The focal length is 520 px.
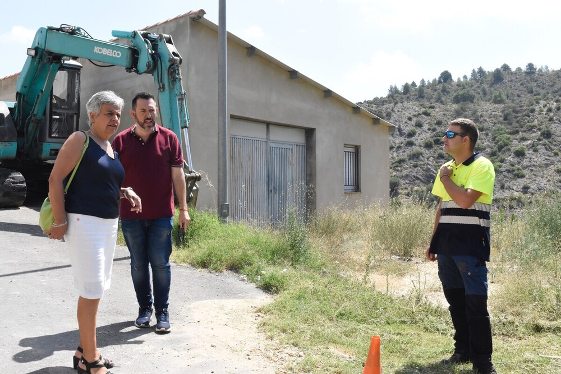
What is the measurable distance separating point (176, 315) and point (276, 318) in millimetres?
1035

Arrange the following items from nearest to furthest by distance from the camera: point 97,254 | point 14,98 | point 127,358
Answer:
point 97,254 < point 127,358 < point 14,98

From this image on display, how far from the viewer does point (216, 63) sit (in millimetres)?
12109

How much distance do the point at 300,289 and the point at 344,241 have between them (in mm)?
4734

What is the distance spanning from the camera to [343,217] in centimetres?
1313

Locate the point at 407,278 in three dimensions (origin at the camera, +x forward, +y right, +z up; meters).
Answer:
(8.05, 1.98, -1.43)

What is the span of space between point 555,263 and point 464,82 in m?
52.1

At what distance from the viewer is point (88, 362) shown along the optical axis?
11.5 ft

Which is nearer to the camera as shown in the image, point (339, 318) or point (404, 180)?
point (339, 318)

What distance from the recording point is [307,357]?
14.1 feet

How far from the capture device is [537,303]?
5.82 meters

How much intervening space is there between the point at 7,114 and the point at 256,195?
616cm

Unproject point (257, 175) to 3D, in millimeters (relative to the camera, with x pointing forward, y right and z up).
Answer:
(13641, -600, 311)

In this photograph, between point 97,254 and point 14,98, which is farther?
point 14,98

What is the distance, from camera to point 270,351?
4512mm

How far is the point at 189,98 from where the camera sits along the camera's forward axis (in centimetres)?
1143

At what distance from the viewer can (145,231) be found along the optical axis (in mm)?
4703

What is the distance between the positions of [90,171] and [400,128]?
143 feet

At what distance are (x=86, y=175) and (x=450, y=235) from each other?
2.80 m

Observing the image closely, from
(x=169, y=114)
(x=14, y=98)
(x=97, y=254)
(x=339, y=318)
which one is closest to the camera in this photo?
(x=97, y=254)

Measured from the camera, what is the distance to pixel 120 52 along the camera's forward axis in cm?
996

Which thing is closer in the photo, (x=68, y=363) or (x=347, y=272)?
(x=68, y=363)

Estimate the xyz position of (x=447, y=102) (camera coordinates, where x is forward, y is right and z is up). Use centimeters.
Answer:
(4969, 1610, 809)
